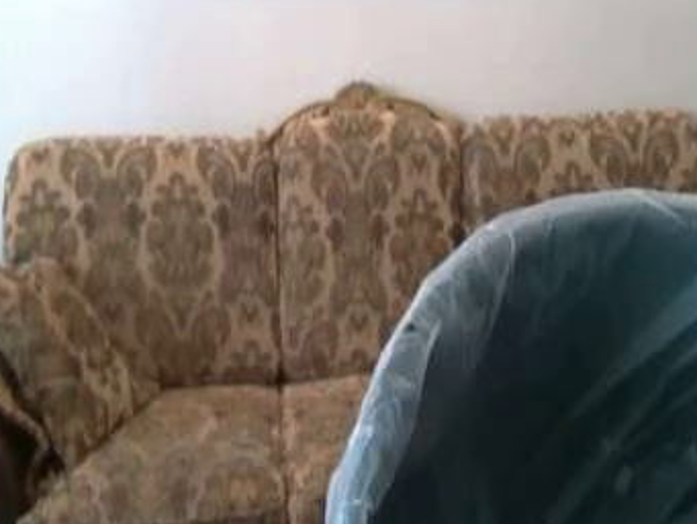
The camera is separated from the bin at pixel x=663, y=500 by 29 cm.
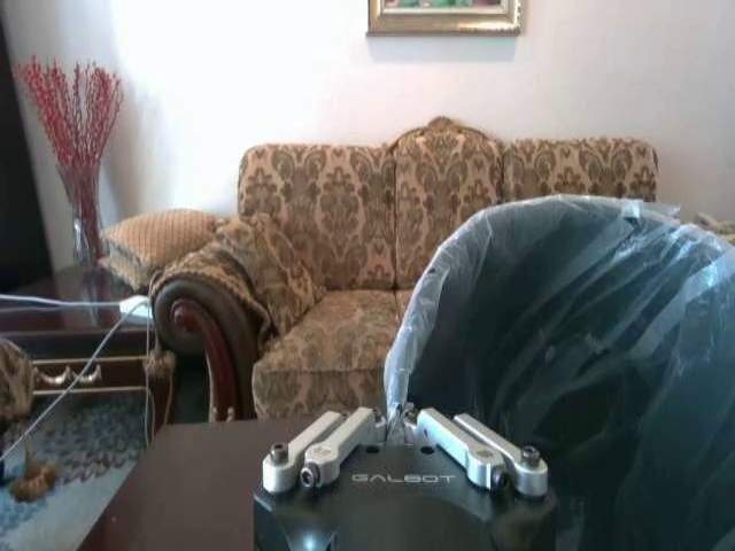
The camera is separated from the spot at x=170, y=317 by 126 cm.
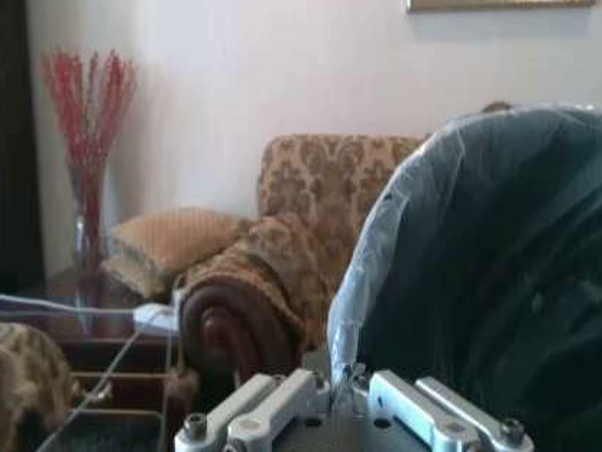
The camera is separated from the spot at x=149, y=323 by 156 cm.
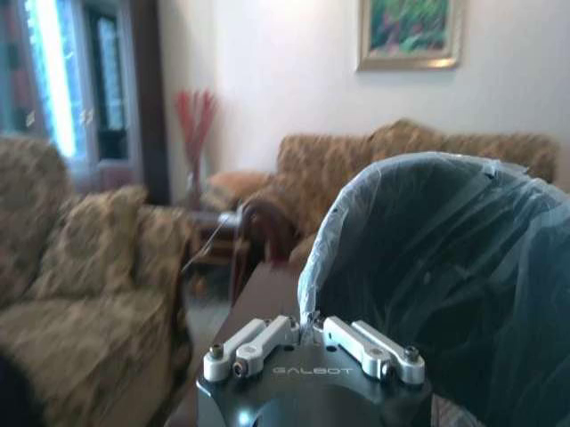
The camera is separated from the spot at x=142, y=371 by 113 cm.
